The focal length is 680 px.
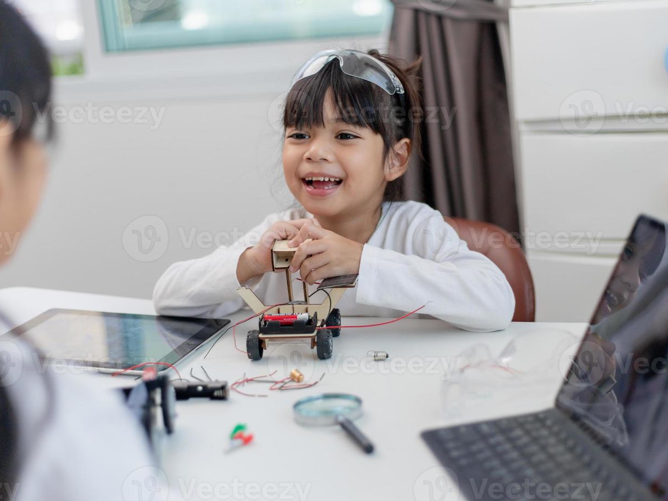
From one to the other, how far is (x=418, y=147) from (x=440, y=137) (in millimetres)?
133

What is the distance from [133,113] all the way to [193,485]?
180 centimetres

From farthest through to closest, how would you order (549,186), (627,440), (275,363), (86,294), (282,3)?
(282,3) > (549,186) > (86,294) > (275,363) > (627,440)

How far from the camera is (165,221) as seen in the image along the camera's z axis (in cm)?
227

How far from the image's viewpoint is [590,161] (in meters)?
1.46

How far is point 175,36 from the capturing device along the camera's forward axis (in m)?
2.24

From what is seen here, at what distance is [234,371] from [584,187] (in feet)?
3.06

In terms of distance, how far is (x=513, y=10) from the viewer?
145cm

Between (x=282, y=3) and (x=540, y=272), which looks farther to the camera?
(x=282, y=3)

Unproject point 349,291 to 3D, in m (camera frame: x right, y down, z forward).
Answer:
(0.03, 0.08, 1.27)

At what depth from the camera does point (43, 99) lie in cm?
42

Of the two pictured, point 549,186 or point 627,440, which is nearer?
point 627,440

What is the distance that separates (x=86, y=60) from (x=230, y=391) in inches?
70.4

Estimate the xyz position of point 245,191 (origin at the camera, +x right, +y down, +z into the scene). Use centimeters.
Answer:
(-29, -19, 219)

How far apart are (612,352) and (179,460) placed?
1.49ft

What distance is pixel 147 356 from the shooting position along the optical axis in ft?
3.14

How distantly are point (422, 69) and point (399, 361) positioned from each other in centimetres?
113

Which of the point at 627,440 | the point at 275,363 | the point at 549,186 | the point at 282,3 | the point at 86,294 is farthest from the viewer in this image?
the point at 282,3

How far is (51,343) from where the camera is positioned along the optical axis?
1.00 metres

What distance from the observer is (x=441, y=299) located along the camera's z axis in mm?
1024

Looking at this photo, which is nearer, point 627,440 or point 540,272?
point 627,440

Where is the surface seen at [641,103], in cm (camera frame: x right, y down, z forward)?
(63, -30, 140)

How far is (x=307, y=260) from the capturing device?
3.45 feet
